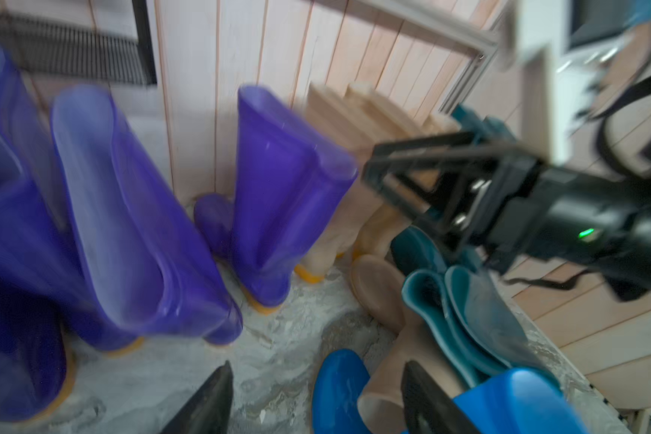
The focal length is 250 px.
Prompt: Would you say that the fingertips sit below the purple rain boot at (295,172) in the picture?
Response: Yes.

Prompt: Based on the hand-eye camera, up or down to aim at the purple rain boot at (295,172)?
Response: Up.

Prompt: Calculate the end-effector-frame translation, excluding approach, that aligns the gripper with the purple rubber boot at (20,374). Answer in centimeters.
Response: 23.4 cm left / 9.6 cm down.

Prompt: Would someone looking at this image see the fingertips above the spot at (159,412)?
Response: Yes.

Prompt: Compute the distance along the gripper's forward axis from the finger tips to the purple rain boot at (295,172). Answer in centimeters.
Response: 16.0 cm.

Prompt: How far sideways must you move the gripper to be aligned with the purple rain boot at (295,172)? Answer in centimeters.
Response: 2.0 cm left.

